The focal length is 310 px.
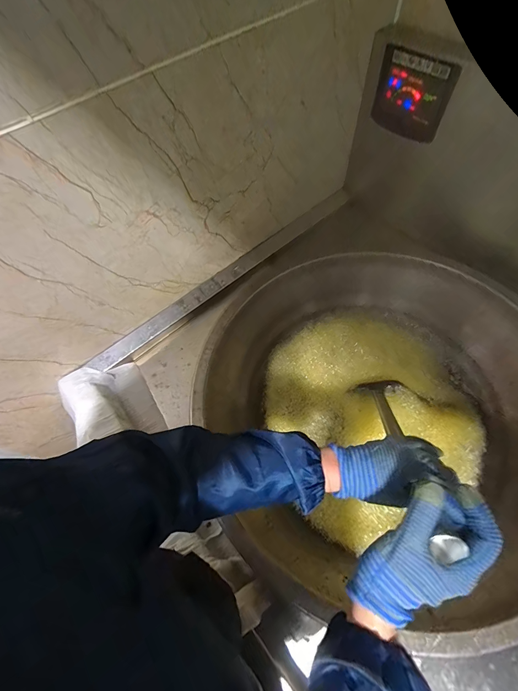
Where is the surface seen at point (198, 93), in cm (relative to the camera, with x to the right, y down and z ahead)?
(-9.1, -38.0, 46.5)

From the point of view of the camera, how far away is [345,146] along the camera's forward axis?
0.802m

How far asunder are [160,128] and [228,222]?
247 mm

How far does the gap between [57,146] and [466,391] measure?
0.927 meters

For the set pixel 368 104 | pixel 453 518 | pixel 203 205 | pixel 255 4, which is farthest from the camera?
pixel 368 104

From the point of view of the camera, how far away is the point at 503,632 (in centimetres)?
43.6

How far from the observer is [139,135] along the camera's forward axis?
457mm

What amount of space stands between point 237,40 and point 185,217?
0.899ft

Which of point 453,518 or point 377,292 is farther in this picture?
point 377,292

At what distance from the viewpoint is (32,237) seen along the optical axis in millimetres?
458

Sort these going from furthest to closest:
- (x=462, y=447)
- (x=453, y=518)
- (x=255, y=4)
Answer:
(x=462, y=447), (x=255, y=4), (x=453, y=518)

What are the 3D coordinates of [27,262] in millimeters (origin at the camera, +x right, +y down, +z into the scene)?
(-359, -129, 478)

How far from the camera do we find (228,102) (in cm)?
50.6

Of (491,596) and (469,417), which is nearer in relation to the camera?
(491,596)

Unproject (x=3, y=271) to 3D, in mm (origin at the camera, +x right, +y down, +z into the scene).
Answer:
(-386, -111, 465)

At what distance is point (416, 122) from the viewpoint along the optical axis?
2.221 ft

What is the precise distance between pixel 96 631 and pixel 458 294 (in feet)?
2.654

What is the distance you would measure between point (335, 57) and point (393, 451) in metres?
0.735

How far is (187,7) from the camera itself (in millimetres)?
403

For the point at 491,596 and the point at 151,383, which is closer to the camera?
the point at 491,596

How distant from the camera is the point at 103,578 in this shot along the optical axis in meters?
0.235

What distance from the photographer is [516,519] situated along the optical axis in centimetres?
56.3

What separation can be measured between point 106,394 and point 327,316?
1.909 ft
